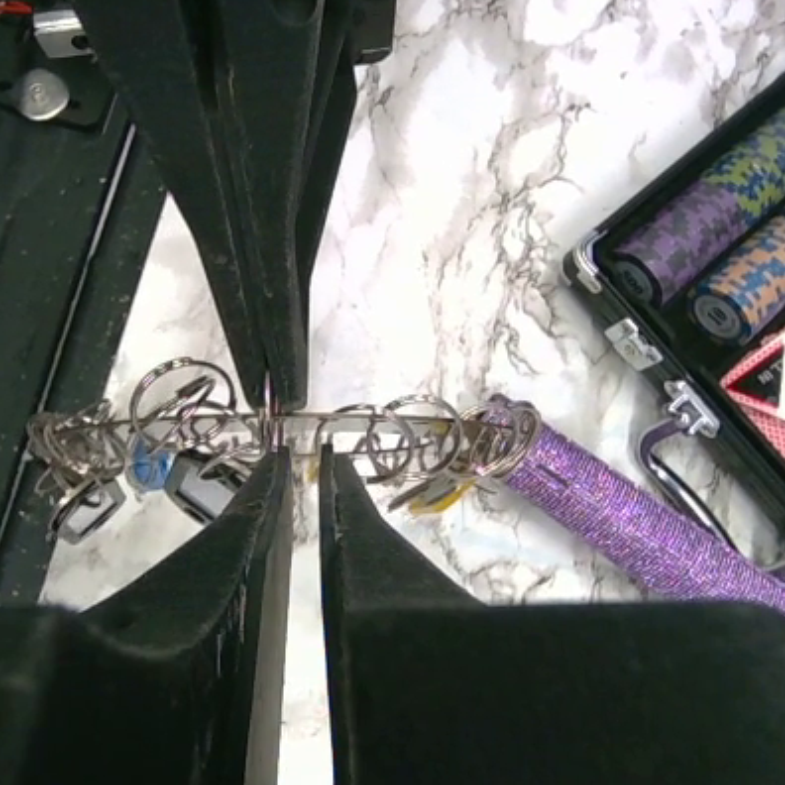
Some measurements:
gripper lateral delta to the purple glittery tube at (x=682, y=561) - right: 17.3 cm
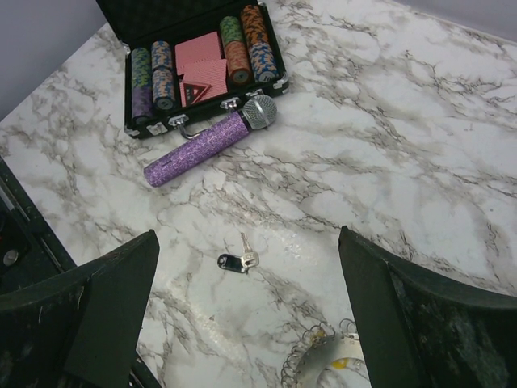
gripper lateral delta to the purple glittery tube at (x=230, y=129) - left: 3.9 cm
